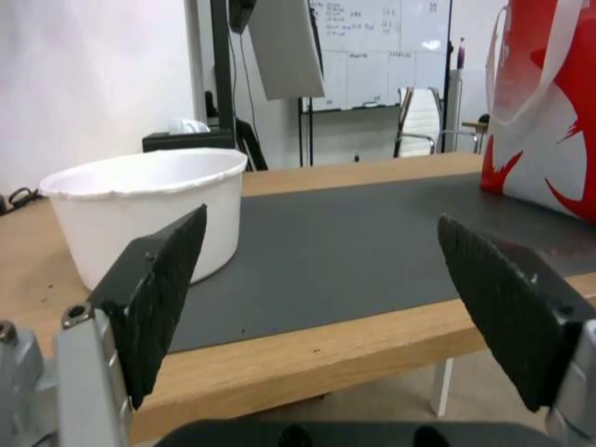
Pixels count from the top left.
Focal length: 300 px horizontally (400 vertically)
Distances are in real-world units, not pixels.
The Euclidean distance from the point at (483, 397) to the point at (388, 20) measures 260.3 cm.
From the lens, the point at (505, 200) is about 54.1 cm away.
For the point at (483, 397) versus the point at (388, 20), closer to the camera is the point at (483, 397).
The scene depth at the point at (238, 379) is 23.1 cm.
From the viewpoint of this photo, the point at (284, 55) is 183.8 cm away.
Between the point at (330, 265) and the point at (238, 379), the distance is 16.8 cm.
